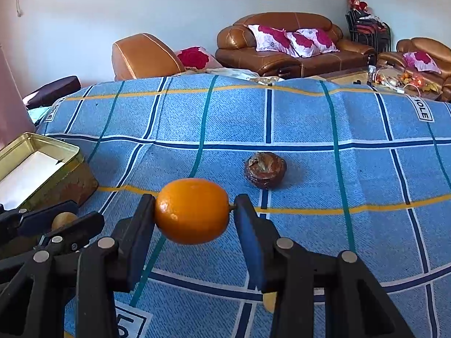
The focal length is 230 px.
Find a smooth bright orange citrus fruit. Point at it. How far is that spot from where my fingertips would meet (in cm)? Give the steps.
Where the fingertips would meet: pixel (195, 203), depth ≈ 12.9 cm
Smooth bright orange citrus fruit: pixel (191, 211), depth ≈ 10.1 cm
Ahead = object depth - fingertip depth = 10.1 - 12.9 = -2.8 cm
Right of the fingertips ≈ -0.2 cm
Down from the fingertips ≈ -0.4 cm
Distance = √(ahead² + right² + down²) = √((-2.8)² + (-0.2)² + (-0.4)²) = 2.8 cm
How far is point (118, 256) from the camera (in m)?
0.07
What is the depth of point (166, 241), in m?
0.17
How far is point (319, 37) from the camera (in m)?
2.21
